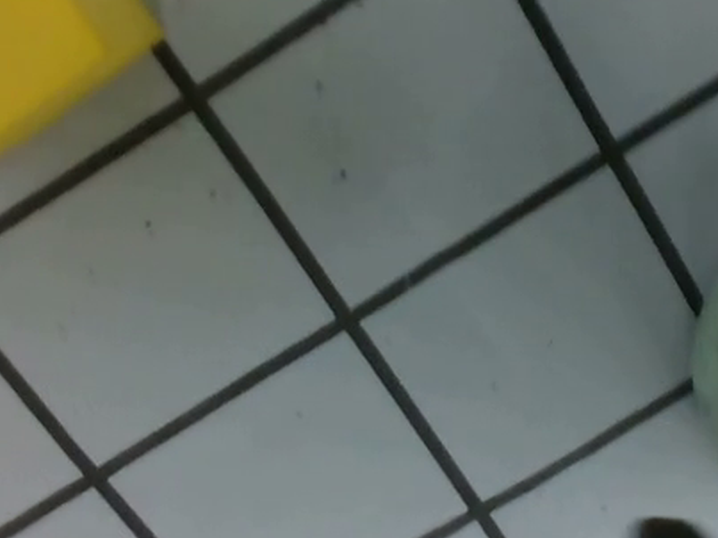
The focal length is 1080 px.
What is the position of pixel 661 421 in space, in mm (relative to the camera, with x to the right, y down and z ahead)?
(59, 30, 205)

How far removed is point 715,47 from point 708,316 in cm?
4.8

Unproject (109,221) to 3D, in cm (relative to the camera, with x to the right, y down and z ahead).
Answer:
(-4.4, -0.8, 19.7)

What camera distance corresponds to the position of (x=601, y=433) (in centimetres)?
20.6

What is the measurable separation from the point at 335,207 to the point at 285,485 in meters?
0.06

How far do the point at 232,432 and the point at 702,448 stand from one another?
91 mm

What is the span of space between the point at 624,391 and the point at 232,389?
2.93 inches

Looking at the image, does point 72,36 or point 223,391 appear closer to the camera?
point 72,36

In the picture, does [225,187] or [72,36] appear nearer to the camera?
[72,36]

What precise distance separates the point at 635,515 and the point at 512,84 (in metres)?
0.09

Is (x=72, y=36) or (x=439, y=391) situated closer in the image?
(x=72, y=36)

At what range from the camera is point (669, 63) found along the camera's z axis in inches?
7.56

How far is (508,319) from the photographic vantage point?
201 millimetres

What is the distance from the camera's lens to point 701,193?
0.20m

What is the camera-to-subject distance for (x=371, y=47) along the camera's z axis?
7.53 inches

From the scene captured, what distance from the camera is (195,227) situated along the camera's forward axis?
19.7 centimetres

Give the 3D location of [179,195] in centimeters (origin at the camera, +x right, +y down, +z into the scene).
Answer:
(-3.2, -1.3, 19.6)

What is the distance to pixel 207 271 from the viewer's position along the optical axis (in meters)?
0.20

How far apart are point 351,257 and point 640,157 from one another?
5.6 centimetres

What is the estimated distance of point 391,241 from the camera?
0.650 ft

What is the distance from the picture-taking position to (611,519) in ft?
0.69
